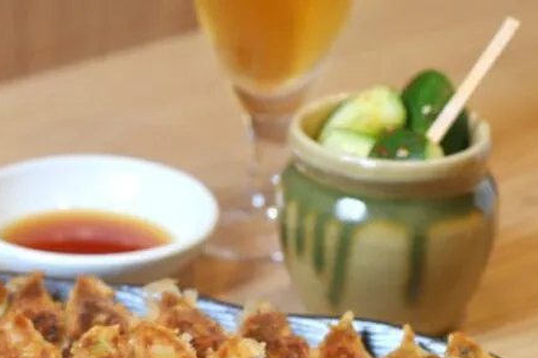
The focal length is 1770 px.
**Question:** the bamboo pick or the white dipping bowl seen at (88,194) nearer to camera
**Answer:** bamboo pick

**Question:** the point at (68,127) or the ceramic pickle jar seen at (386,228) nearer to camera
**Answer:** ceramic pickle jar seen at (386,228)

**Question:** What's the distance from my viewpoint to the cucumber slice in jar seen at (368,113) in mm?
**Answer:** 636

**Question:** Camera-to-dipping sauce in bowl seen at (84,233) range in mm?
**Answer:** 696

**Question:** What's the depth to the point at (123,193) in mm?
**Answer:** 723

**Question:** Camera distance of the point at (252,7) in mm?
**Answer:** 683

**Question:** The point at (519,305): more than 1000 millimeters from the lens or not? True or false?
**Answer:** False

